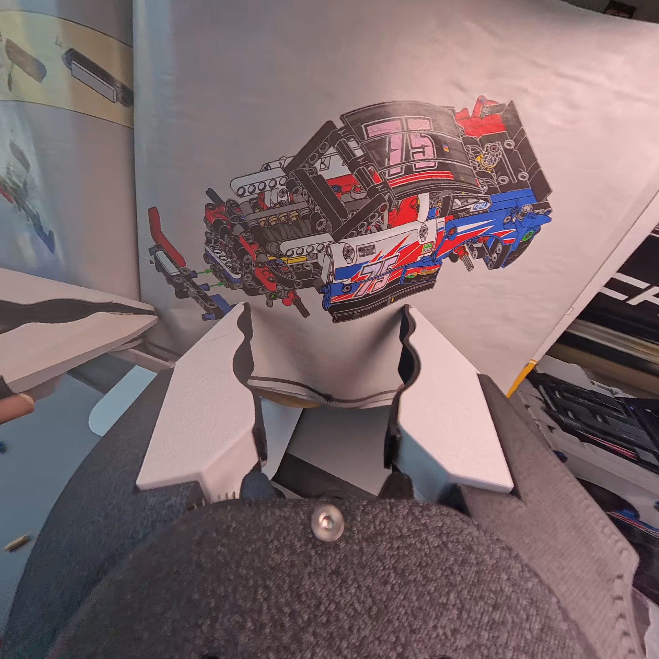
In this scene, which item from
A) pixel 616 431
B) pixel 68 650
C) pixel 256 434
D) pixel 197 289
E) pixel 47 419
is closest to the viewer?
pixel 68 650

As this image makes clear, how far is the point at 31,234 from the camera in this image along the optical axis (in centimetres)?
15.9

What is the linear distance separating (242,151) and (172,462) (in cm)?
12.3

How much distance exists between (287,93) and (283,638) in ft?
0.510

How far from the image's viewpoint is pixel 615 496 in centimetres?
21.0

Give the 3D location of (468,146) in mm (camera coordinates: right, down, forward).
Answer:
(56, -75, 112)

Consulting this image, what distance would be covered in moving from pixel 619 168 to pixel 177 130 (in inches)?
7.46

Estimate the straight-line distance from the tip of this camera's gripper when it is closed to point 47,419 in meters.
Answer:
0.370

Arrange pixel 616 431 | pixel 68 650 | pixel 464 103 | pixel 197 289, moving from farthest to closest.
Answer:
pixel 616 431
pixel 197 289
pixel 464 103
pixel 68 650

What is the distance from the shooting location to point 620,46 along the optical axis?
101mm

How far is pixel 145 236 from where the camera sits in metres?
0.146

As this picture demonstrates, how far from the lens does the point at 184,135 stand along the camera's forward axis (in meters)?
0.123

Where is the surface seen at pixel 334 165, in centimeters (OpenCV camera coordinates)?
(0.2, -6.9, 11.7)

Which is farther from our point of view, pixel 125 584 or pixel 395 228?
pixel 395 228

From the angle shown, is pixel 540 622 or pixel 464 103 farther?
pixel 464 103

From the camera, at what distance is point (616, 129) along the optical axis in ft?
0.360

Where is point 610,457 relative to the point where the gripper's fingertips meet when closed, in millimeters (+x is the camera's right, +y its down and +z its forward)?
(200, 105, 44)

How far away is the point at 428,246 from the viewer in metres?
0.127

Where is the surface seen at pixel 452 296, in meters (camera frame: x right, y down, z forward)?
(0.062, -0.017, 0.139)

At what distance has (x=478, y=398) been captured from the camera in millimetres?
80

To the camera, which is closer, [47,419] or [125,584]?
[125,584]

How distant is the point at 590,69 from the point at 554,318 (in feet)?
0.336

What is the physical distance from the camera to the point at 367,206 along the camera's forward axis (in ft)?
0.398

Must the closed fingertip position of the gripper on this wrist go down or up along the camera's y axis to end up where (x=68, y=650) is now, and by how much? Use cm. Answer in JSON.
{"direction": "down", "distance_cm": 5.8}

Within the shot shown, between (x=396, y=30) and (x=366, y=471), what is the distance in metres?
0.325

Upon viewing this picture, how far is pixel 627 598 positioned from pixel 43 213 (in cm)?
48.7

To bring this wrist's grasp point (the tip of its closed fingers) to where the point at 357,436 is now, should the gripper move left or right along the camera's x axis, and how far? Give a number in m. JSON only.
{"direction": "right", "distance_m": 0.033}
